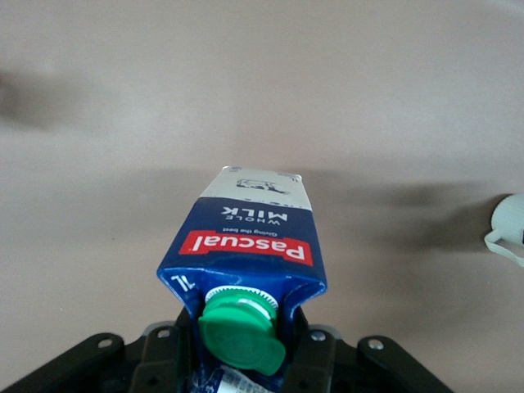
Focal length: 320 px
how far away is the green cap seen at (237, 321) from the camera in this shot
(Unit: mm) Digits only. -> 120
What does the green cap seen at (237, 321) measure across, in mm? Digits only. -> 31
